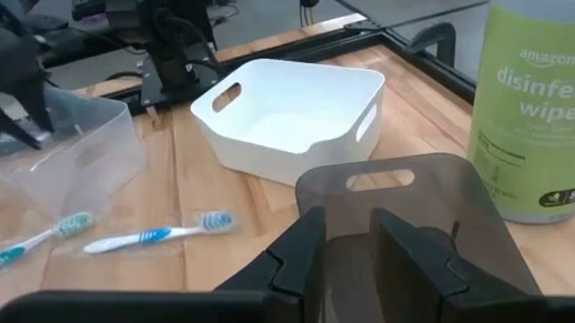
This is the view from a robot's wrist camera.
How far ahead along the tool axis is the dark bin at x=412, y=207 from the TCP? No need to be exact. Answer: 19cm
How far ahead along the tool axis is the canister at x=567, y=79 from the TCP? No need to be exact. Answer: 14cm
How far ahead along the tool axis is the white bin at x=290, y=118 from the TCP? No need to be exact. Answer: 39cm
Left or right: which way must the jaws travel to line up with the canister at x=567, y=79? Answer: right
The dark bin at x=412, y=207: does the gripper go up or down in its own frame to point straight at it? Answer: down
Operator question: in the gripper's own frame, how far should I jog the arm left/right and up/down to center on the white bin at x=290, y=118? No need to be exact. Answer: left: 5cm; down: 7cm
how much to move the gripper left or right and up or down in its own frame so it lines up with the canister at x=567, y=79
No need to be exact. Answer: right: 15cm; up: 2cm
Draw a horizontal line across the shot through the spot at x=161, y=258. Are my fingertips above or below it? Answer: above
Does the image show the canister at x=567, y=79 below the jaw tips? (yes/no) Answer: no
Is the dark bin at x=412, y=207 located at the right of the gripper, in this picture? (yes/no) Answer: yes
